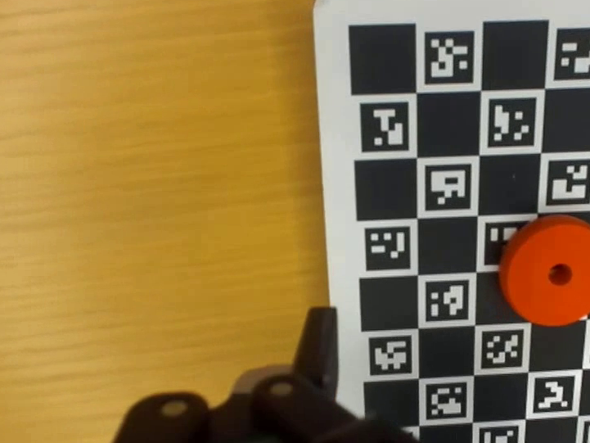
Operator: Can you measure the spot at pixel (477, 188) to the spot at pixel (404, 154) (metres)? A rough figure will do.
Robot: Around 0.03m.
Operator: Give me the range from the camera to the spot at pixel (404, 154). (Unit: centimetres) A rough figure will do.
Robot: Roughly 19cm from the viewpoint.
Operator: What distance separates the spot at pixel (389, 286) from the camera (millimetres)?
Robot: Depth: 201mm.
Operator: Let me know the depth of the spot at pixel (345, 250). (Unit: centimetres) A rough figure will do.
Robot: Its depth is about 20cm.
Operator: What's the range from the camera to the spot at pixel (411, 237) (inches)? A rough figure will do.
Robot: Approximately 8in.
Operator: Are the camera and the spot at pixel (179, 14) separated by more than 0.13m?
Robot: yes
